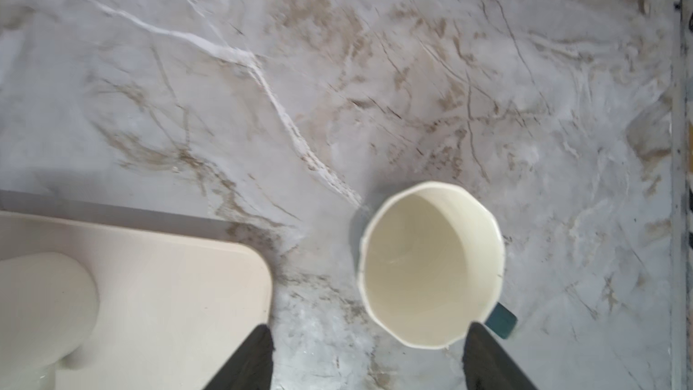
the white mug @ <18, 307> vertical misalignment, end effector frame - Down 8 centimetres.
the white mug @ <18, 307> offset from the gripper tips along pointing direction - 8 centimetres.
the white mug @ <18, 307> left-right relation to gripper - Left.
